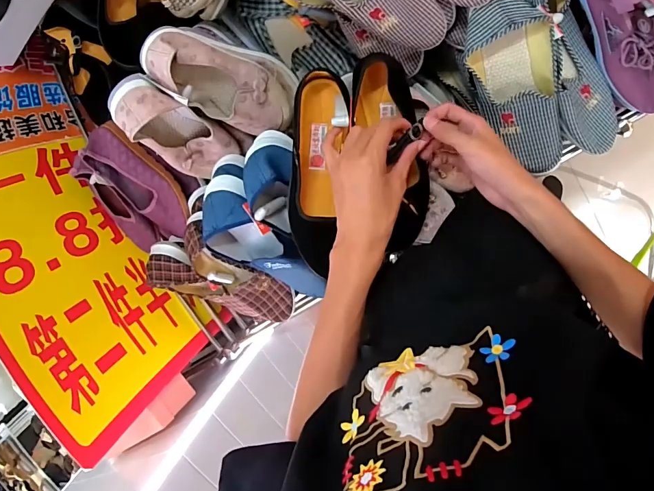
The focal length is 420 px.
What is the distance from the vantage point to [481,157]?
398 mm

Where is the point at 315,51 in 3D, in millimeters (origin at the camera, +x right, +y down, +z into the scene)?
(-26, -282, 572)

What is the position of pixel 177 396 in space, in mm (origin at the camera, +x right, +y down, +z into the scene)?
(-260, 247, 649)

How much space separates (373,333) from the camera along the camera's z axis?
45.0cm

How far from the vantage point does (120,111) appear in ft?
1.401

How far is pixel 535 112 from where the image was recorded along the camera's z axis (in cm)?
45.3

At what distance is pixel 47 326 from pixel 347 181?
471mm

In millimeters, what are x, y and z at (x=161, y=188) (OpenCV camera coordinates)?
(-261, -86, 619)

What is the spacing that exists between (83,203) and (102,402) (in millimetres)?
353

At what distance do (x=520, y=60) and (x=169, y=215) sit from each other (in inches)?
21.52

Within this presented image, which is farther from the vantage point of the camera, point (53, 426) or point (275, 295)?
point (275, 295)

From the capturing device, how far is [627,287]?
340mm

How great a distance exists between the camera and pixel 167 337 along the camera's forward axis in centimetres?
69.7

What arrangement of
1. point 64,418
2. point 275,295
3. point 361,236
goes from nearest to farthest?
point 361,236
point 64,418
point 275,295

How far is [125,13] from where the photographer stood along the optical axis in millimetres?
546

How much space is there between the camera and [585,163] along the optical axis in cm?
127.6

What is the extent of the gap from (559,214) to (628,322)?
134 mm

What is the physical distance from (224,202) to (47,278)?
0.323m

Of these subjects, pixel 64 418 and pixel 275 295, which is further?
pixel 275 295

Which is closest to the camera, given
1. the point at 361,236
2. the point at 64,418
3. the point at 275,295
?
the point at 361,236

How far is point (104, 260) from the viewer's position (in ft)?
2.185

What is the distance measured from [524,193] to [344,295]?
0.206 m
